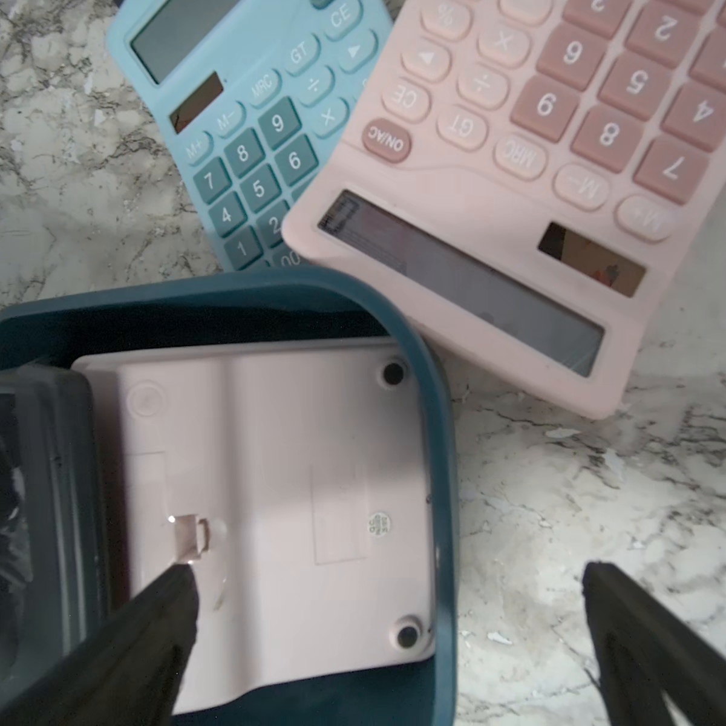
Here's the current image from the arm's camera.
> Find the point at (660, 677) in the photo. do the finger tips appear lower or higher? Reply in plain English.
The finger tips are higher in the photo.
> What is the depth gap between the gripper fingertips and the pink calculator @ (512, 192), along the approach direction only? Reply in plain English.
Depth-wise, along the approach, the pink calculator @ (512, 192) lies in front of the fingers by 8.1 cm.
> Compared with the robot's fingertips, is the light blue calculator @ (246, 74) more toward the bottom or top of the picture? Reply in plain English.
The light blue calculator @ (246, 74) is nearer the top of the picture than the robot's fingertips.
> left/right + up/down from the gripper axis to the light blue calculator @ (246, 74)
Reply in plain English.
Aligning the claw with the light blue calculator @ (246, 74) in the tool frame takes 5.9 cm to the left and 11.3 cm up.
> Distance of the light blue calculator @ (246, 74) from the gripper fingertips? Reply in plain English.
The distance from the fingertips to the light blue calculator @ (246, 74) is 19.2 cm.
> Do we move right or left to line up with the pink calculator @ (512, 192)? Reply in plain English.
To center on the pink calculator @ (512, 192), the arm must translate right.
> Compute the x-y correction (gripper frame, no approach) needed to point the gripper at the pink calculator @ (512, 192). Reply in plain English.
The in-plane displacement from the gripper axis to the pink calculator @ (512, 192) amounts to 4.2 cm to the right and 7.4 cm up.
